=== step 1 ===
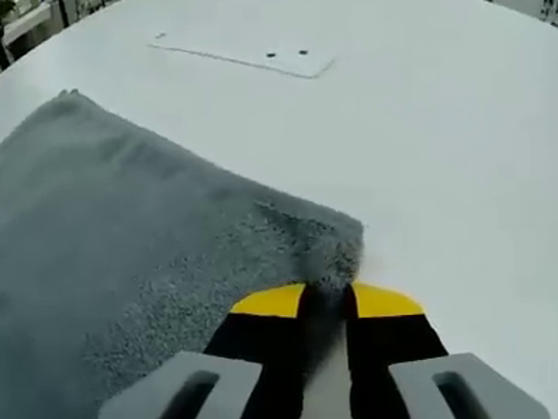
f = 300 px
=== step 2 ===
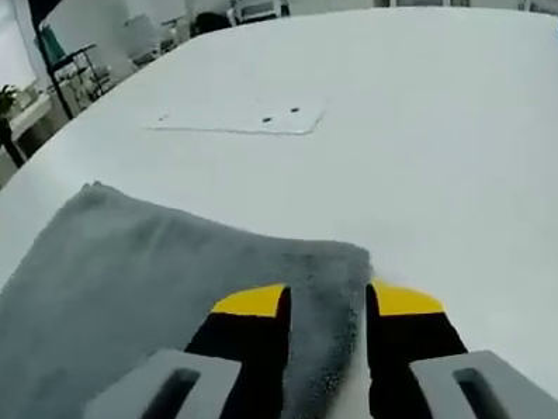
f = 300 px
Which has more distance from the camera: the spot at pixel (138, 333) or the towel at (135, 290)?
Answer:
towel at (135, 290)
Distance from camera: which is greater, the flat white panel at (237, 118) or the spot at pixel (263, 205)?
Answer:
flat white panel at (237, 118)
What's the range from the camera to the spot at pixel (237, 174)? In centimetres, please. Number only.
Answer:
27.0
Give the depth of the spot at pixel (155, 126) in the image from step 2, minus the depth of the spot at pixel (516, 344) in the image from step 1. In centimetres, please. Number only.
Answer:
31.0
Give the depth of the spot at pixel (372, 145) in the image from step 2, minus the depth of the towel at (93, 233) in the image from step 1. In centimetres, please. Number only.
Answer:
9.5
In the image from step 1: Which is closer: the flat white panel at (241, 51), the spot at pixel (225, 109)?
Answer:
spot at pixel (225, 109)
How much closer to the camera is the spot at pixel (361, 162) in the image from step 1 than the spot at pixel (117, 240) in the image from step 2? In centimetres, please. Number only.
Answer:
7.1
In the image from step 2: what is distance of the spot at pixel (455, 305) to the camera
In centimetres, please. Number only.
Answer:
13.3
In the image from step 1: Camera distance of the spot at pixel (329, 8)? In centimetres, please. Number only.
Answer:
37.2
